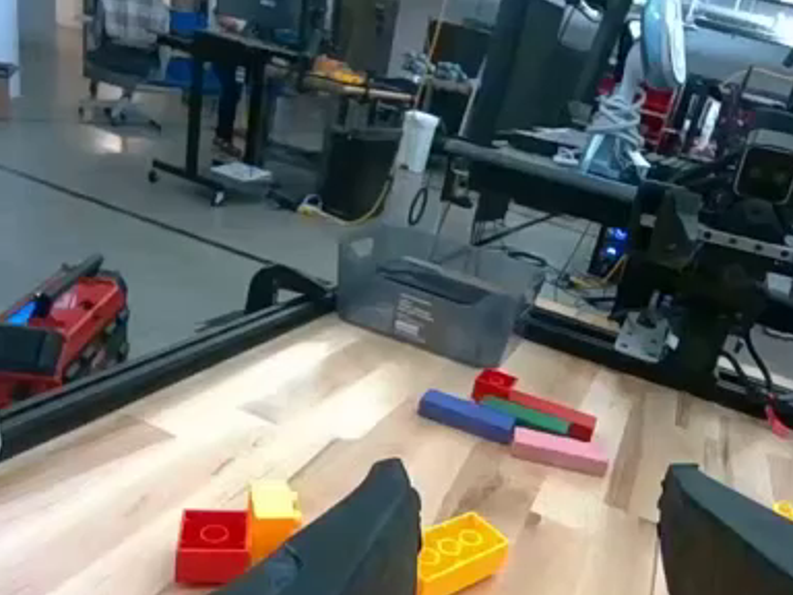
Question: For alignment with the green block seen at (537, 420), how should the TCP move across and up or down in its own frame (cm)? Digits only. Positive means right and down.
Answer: (3.4, 16.4)

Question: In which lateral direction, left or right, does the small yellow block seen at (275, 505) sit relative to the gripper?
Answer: left

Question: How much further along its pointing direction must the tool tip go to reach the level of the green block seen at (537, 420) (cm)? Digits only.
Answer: 40.0

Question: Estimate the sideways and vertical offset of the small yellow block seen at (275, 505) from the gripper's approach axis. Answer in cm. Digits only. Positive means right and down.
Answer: (-11.5, 12.3)

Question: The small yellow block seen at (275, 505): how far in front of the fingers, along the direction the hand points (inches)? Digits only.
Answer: 7.8

